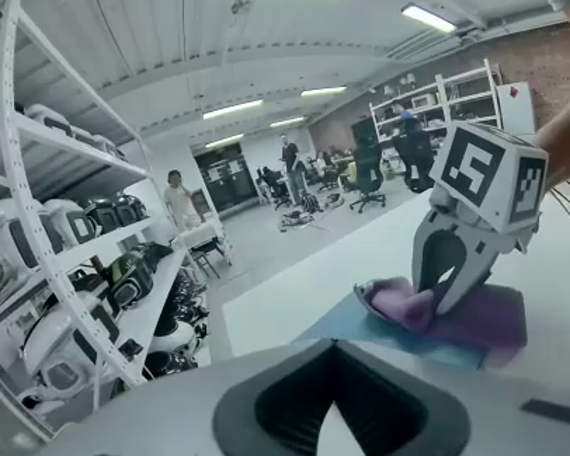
Distance between the cloth at pixel <480, 316> and point <376, 164> please
roughly 10.6 ft

What's the camera's distance to point <435, 104>?
roughly 10.8 ft

For this photo, is the cloth at pixel <480, 316> or point <376, 164> closer to the camera?
the cloth at pixel <480, 316>

